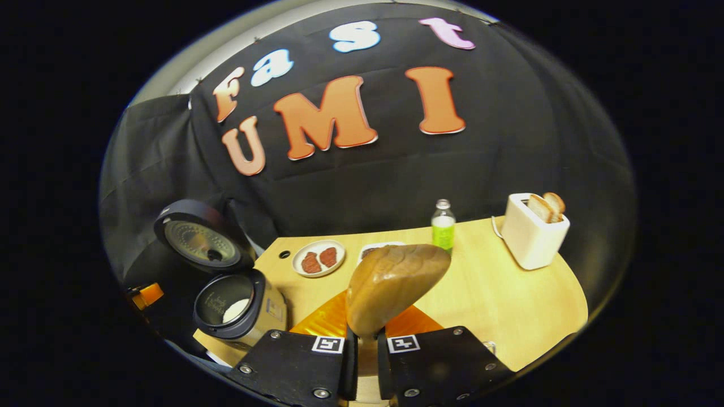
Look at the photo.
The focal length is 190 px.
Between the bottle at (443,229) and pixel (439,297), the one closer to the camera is pixel (439,297).
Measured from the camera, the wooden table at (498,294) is 29.1 centimeters away.
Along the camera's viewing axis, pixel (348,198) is 73.9 centimeters out.
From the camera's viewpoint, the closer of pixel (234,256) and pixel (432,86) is pixel (234,256).
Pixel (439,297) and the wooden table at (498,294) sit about 15.2 centimeters from each other.
